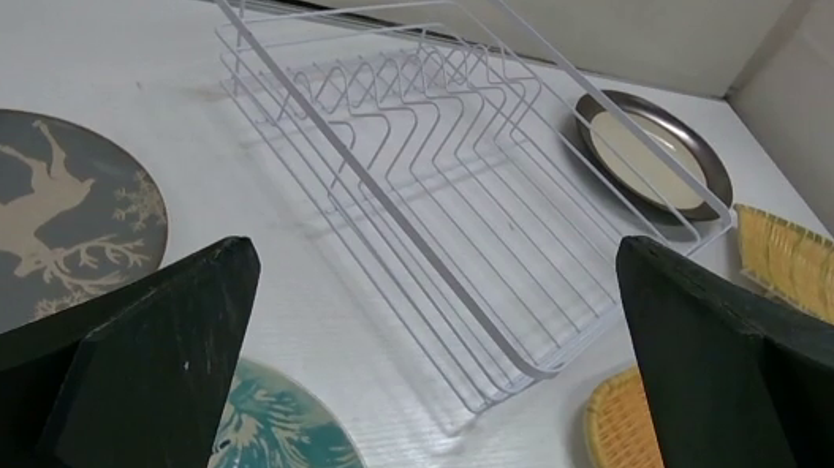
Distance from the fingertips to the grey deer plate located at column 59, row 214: 37.3cm.
